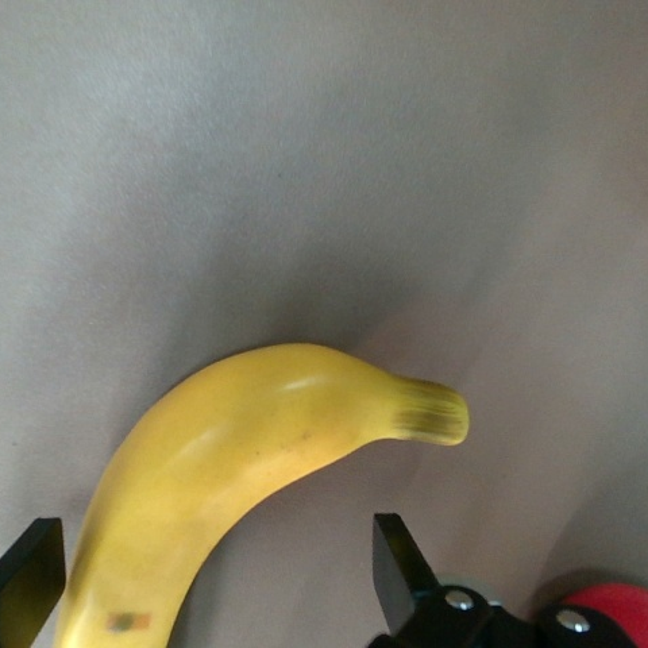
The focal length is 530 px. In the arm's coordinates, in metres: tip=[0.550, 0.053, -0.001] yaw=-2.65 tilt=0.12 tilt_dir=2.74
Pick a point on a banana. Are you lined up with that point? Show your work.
Banana: at (251, 431)
Where the gripper would land: (220, 514)
Error right in the picture ≈ 0.009 m
Error up in the picture ≈ 0.040 m
Picture right, in the arm's axes = (cos(yaw), sin(yaw)) = (cos(-2.65), sin(-2.65)) = (-0.882, -0.472)
Picture up, in the arm's axes = (-sin(yaw), cos(yaw)) = (0.472, -0.882)
Move = error right * picture right + error up * picture up = 0.009 * (-0.882, -0.472) + 0.040 * (0.472, -0.882) = (0.011, -0.040) m
Goal = tip + move = (0.550, 0.053) + (0.011, -0.040) = (0.561, 0.013) m
Distance to move = sqrt(0.011^2 + (-0.040)^2) = 0.041 m
Lined up (within 0.02 m)? 0.041 >= 0.02, so no
